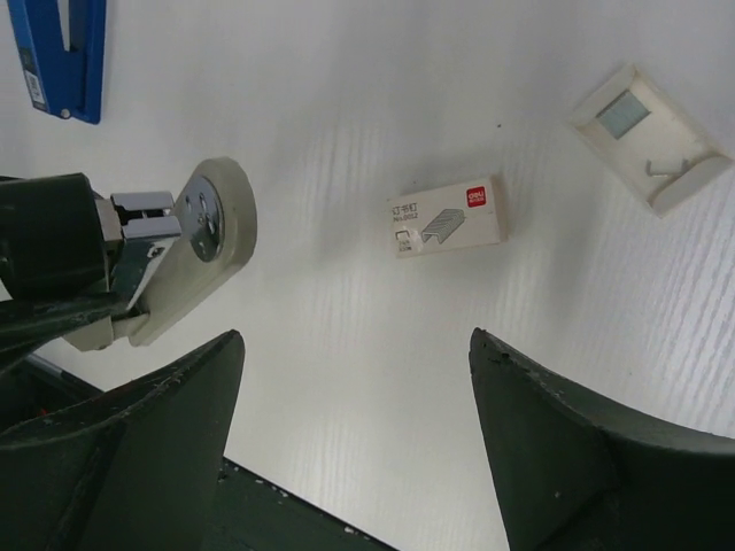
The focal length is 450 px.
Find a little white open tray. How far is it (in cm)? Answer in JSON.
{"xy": [689, 184], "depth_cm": 17.6}
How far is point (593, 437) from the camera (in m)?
0.07
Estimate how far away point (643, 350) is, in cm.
19.7
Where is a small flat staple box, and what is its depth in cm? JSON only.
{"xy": [448, 216], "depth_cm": 20.9}
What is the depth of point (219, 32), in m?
0.27
